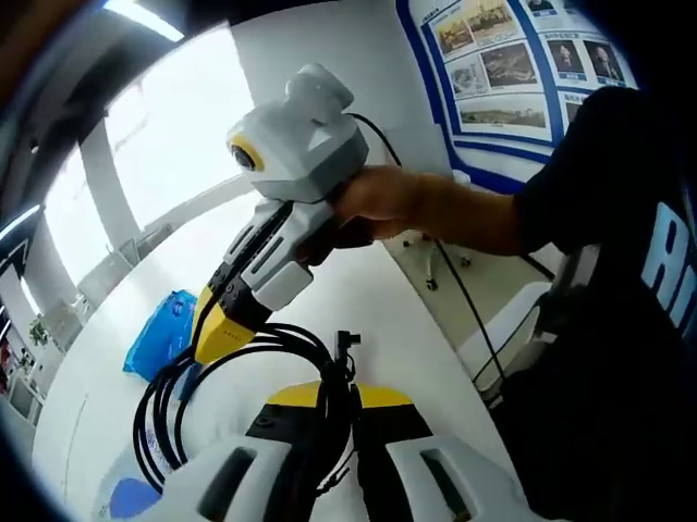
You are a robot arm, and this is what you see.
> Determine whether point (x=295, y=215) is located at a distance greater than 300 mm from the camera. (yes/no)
No
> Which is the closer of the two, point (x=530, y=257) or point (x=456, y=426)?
point (x=456, y=426)
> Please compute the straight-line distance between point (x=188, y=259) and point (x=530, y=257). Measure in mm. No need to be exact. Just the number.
1926
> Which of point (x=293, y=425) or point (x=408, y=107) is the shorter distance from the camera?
point (x=293, y=425)
